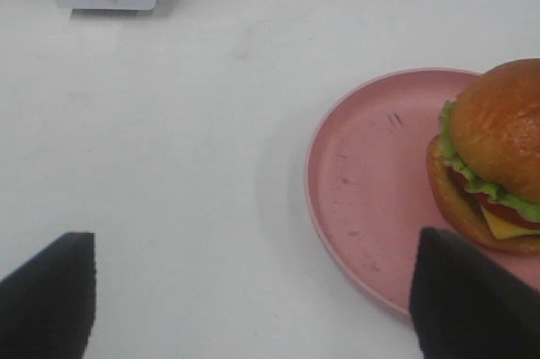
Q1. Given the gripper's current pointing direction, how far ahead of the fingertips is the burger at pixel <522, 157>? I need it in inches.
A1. 6.2

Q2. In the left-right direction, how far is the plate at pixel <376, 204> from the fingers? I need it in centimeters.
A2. right: 8.8

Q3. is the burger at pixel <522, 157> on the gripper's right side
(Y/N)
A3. Y.

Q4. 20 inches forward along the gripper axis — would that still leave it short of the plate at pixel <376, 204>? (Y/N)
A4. N.

